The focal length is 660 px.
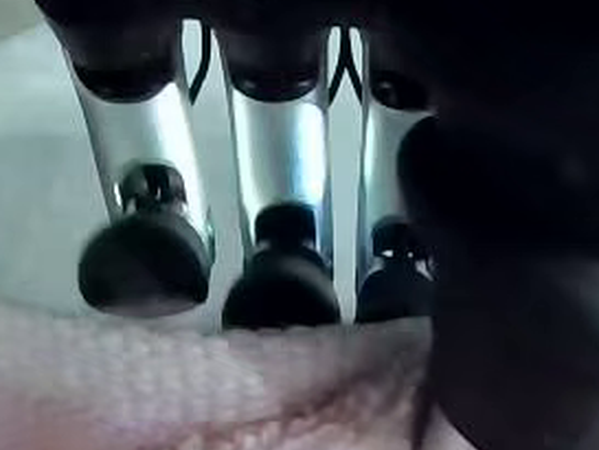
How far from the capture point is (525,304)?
62mm

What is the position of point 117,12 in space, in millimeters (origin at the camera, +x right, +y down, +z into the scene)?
(-22, -26, 95)

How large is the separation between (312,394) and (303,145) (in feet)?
0.169

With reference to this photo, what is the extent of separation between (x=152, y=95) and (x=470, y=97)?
3.17 inches

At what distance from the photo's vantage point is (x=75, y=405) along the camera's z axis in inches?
5.01

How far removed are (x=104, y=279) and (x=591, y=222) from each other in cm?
9.1

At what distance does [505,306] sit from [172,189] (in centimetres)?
8.6

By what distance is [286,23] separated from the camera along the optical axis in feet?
0.309

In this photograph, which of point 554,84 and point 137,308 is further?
point 137,308

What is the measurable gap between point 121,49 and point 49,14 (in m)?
0.013

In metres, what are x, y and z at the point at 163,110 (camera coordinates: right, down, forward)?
(-0.024, -0.020, 0.133)

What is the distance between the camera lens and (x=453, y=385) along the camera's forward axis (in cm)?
7.6

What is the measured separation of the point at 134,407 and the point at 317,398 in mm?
33

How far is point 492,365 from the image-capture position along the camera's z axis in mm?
69

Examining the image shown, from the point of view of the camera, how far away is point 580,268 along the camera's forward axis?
0.188 ft

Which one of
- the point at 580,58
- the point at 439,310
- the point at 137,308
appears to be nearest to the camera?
the point at 580,58

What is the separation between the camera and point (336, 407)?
0.373ft

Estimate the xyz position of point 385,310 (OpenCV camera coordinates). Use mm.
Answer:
(17, 17, 132)

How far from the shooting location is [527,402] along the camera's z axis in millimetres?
68

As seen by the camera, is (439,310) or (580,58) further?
(439,310)

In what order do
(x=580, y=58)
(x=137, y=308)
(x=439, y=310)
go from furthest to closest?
1. (x=137, y=308)
2. (x=439, y=310)
3. (x=580, y=58)

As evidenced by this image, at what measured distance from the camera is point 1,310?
6.13 inches
